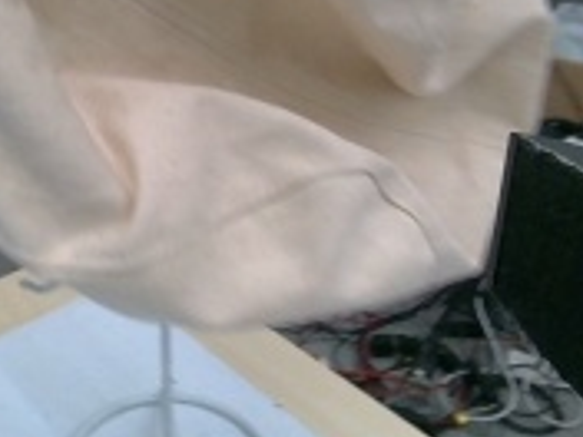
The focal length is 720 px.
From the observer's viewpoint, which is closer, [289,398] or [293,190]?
[293,190]

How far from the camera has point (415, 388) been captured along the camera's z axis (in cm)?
155.5

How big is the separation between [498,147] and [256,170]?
122mm

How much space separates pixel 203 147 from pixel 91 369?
39.3cm

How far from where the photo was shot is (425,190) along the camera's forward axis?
268mm

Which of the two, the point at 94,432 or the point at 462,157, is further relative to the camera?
the point at 94,432

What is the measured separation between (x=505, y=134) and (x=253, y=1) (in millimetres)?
117

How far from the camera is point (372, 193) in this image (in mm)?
223

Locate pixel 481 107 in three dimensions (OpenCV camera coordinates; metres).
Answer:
(0.069, -0.042, 0.283)

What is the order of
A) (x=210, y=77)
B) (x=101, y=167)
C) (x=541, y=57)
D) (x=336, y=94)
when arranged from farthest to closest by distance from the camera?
(x=541, y=57)
(x=336, y=94)
(x=210, y=77)
(x=101, y=167)

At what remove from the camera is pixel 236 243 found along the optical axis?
0.200m

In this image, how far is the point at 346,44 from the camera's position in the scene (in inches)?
9.66

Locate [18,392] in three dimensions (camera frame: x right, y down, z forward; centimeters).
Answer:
(-19.9, 12.9, 51.3)

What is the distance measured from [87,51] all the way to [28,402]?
0.376m

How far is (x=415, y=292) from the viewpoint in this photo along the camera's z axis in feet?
0.801

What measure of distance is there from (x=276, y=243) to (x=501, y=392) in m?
1.432

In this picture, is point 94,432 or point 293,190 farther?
point 94,432

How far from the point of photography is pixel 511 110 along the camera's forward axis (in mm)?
288

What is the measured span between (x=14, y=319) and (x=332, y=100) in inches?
17.83

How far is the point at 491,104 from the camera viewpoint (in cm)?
28.4

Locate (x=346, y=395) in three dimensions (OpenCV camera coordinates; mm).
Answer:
(37, 131, 574)

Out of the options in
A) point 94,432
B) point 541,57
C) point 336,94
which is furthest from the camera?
point 94,432

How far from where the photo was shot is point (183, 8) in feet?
0.713
